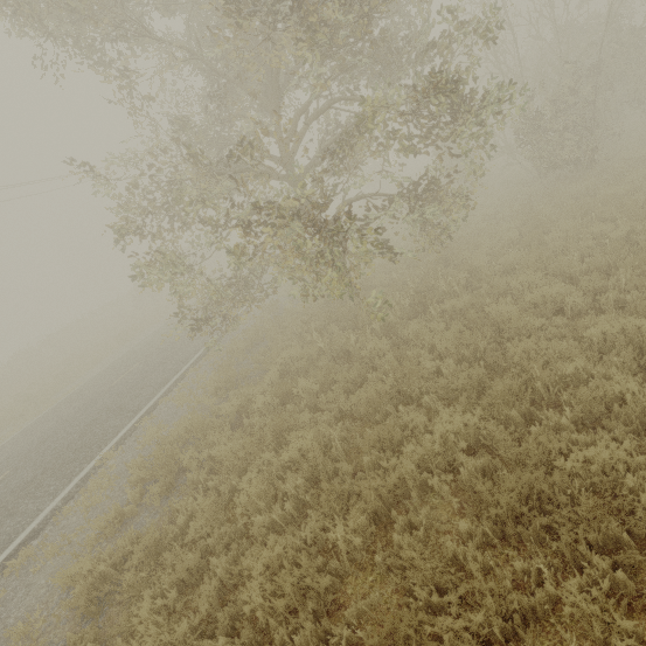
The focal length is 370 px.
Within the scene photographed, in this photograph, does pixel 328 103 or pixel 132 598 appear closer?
pixel 132 598

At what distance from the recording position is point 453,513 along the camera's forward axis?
15.1 feet

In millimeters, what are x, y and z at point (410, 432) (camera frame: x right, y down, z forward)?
(1381, 1708, 5783)

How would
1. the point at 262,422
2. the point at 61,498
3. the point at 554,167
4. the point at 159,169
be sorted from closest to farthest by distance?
the point at 262,422 → the point at 61,498 → the point at 159,169 → the point at 554,167

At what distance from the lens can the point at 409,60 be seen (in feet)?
31.6

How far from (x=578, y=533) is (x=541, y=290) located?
4885mm

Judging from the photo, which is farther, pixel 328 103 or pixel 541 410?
pixel 328 103

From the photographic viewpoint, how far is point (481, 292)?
8.83 m

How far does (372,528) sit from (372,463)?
116 centimetres

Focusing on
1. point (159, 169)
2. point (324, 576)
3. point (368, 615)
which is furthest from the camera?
point (159, 169)

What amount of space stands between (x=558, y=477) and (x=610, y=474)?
0.68 meters

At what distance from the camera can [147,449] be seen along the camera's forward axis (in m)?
9.33

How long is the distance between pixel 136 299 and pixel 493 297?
3213cm

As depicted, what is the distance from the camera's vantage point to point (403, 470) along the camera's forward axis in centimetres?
493

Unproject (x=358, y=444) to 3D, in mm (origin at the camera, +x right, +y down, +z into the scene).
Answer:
(620, 2082, 6425)

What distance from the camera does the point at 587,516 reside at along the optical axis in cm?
368

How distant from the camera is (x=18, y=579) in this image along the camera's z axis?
6929 millimetres

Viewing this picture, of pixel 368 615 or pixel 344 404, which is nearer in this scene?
pixel 368 615

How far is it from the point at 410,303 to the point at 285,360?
146 inches

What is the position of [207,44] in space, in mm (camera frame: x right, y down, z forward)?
(-3114, -7566, 10239)

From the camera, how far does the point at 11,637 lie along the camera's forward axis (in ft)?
18.4

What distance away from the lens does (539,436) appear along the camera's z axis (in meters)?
4.43

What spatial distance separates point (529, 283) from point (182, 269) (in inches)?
317
